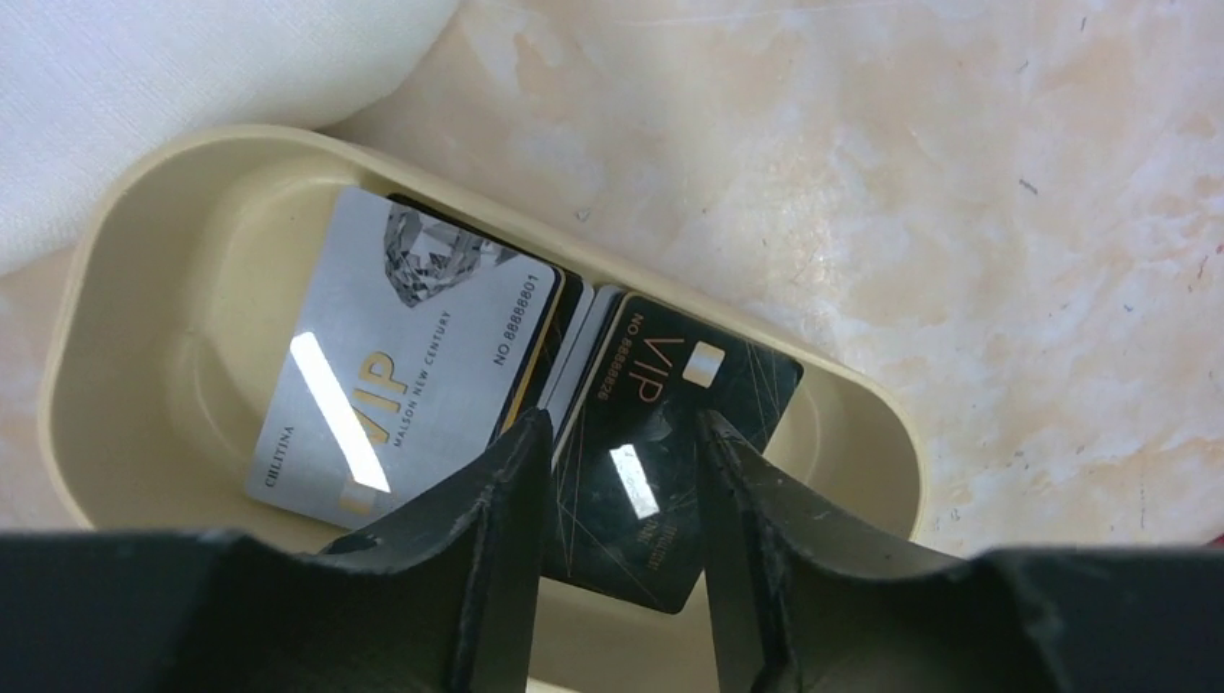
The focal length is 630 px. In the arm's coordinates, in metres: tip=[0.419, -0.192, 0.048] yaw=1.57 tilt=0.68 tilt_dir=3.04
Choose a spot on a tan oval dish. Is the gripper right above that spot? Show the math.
Tan oval dish: pixel (192, 263)
Going straight down, the gripper lands at: (616, 405)
Offset right in the image ≈ -0.104 m
Offset up in the image ≈ 0.039 m
Image right, in the arm's axes = (cos(yaw), sin(yaw)) = (cos(1.57), sin(1.57)) = (0.001, 1.000)
Image up, in the arm's axes = (-sin(yaw), cos(yaw)) = (-1.000, 0.001)
Move = offset right · image right + offset up · image up = -0.104 · (0.001, 1.000) + 0.039 · (-1.000, 0.001) = (-0.039, -0.104) m
Target = tip + move = (0.419, -0.192) + (-0.039, -0.104) = (0.380, -0.296) m
Distance to move = √((-0.039)² + (-0.104)²) = 0.111 m
Lined up (within 0.02 m)? 0.111 ≥ 0.02, so no
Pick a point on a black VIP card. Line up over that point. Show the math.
Black VIP card: pixel (677, 368)
Going straight down, the gripper lands at: (616, 405)
Offset right in the image ≈ 0.017 m
Offset up in the image ≈ 0.010 m
Image right, in the arm's axes = (cos(yaw), sin(yaw)) = (cos(1.57), sin(1.57)) = (0.001, 1.000)
Image up, in the arm's axes = (-sin(yaw), cos(yaw)) = (-1.000, 0.001)
Move = offset right · image right + offset up · image up = 0.017 · (0.001, 1.000) + 0.010 · (-1.000, 0.001) = (-0.010, 0.017) m
Target = tip + move = (0.419, -0.192) + (-0.010, 0.017) = (0.409, -0.175) m
Distance to move = √((-0.010)² + 0.017²) = 0.01972 m
Already lined up (within 0.02 m)? 0.01972 < 0.02, so yes
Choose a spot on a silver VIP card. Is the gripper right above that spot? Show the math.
Silver VIP card: pixel (430, 303)
Going straight down, the gripper lands at: (616, 405)
Offset right in the image ≈ -0.046 m
Offset up in the image ≈ 0.029 m
Image right, in the arm's axes = (cos(yaw), sin(yaw)) = (cos(1.57), sin(1.57)) = (0.001, 1.000)
Image up, in the arm's axes = (-sin(yaw), cos(yaw)) = (-1.000, 0.001)
Move = offset right · image right + offset up · image up = -0.046 · (0.001, 1.000) + 0.029 · (-1.000, 0.001) = (-0.029, -0.046) m
Target = tip + move = (0.419, -0.192) + (-0.029, -0.046) = (0.390, -0.238) m
Distance to move = √((-0.029)² + (-0.046)²) = 0.054 m
Lined up (within 0.02 m)? 0.054 ≥ 0.02, so no
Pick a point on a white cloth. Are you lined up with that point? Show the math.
White cloth: pixel (124, 71)
Going straight down, the gripper lands at: (616, 405)
Offset right in the image ≈ -0.100 m
Offset up in the image ≈ 0.078 m
Image right, in the arm's axes = (cos(yaw), sin(yaw)) = (cos(1.57), sin(1.57)) = (0.001, 1.000)
Image up, in the arm's axes = (-sin(yaw), cos(yaw)) = (-1.000, 0.001)
Move = offset right · image right + offset up · image up = -0.100 · (0.001, 1.000) + 0.078 · (-1.000, 0.001) = (-0.078, -0.100) m
Target = tip + move = (0.419, -0.192) + (-0.078, -0.100) = (0.341, -0.292) m
Distance to move = √((-0.078)² + (-0.100)²) = 0.127 m
Lined up (within 0.02 m)? 0.127 ≥ 0.02, so no
